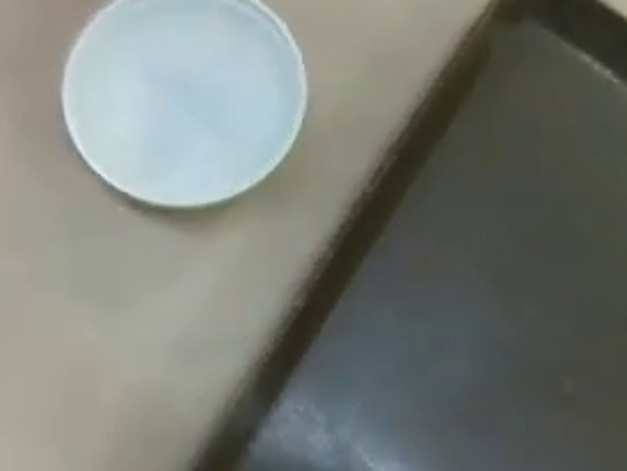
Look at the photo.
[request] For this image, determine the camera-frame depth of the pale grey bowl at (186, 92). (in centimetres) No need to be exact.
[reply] The camera sees the pale grey bowl at (186, 92) at a depth of 43 cm.
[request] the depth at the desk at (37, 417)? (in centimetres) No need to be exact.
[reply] The estimated depth of the desk at (37, 417) from the camera is 39 cm.
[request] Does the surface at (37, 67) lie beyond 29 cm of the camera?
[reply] yes
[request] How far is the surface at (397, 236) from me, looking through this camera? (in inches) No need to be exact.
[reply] From the lens, the surface at (397, 236) is about 17 in away.
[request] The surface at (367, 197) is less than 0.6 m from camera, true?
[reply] yes
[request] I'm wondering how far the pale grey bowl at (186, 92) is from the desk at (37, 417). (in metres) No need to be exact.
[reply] The desk at (37, 417) and the pale grey bowl at (186, 92) are 0.18 m apart.
